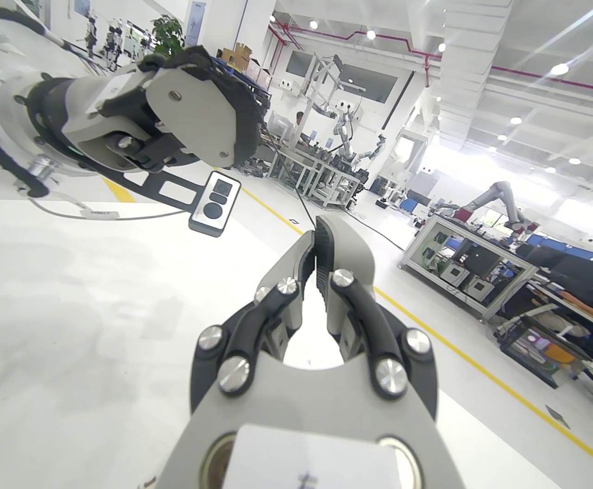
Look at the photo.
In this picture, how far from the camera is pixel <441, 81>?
I'd estimate 463.2cm.
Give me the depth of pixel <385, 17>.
The depth is 438.4cm.
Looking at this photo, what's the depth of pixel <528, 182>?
Looks like 510.7cm.
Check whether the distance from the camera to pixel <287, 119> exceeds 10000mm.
no
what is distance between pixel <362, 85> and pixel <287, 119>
Around 329.5cm.
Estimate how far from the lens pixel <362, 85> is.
It's about 605.1cm away.
